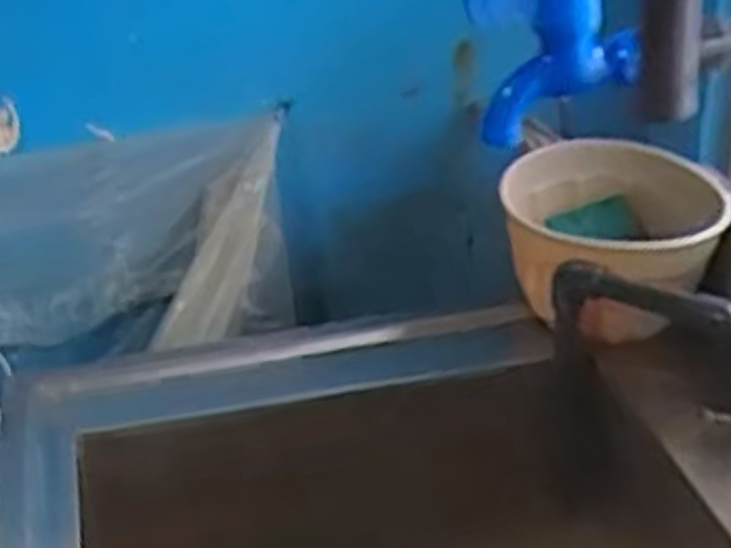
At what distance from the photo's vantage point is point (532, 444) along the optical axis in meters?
1.070

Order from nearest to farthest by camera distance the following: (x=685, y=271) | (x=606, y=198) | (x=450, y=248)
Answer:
(x=685, y=271)
(x=606, y=198)
(x=450, y=248)

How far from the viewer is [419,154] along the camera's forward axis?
114.2 cm

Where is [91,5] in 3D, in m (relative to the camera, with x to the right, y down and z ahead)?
(-0.222, -0.219, 0.993)

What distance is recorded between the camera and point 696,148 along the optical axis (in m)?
1.098

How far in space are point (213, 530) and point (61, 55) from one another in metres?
0.457

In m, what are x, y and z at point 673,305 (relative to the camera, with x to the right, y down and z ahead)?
(0.216, 0.023, 0.905)

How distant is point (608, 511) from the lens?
1108 mm

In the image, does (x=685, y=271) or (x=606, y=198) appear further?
(x=606, y=198)

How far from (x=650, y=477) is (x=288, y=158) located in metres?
0.414

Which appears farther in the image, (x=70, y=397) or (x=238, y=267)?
(x=238, y=267)

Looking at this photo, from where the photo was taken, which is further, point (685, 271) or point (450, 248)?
point (450, 248)

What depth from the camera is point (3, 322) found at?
44.58 inches

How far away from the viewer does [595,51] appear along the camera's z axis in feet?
1.949

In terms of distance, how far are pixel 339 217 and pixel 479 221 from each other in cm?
13.5

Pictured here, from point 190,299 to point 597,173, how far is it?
14.72 inches

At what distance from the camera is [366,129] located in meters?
1.141

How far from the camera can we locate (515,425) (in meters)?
1.056

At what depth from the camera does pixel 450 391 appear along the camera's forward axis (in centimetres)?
102.0

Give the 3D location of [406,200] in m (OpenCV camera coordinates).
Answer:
(0.037, -0.068, 1.156)

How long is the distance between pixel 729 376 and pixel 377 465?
0.990 ft

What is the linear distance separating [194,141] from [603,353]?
388 mm

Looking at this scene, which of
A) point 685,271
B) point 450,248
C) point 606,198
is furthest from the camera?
point 450,248
